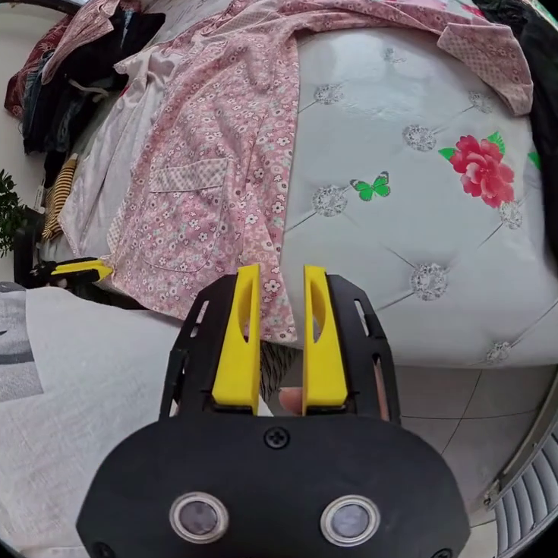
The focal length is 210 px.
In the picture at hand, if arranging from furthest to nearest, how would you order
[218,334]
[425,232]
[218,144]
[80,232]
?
[80,232] > [218,144] > [425,232] > [218,334]

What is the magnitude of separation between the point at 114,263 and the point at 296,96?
0.330 metres

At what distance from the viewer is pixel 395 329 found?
150 millimetres

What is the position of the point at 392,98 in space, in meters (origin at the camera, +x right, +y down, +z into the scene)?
(0.109, -0.165, 0.138)

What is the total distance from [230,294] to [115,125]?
20.72 inches

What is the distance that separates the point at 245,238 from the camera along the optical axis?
17.5 cm

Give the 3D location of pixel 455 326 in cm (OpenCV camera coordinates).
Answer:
(13.5, 3.7, 12.9)

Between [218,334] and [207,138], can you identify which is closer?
[218,334]

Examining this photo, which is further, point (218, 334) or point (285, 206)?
point (285, 206)

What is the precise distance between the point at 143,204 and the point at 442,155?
13.56 inches

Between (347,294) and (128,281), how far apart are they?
0.286 meters

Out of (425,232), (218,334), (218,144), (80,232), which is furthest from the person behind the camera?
(80,232)

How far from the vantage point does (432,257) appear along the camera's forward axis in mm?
135

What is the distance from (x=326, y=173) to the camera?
164 mm

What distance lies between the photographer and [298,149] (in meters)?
0.171

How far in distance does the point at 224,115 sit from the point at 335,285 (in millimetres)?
224

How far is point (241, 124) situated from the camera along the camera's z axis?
0.181m

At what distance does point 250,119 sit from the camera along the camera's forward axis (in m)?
0.178

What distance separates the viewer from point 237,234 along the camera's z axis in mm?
179

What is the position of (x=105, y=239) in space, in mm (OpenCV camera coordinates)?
(-324, -72, 312)

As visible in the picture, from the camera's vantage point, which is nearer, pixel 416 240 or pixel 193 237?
pixel 416 240

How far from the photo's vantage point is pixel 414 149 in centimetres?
13.6
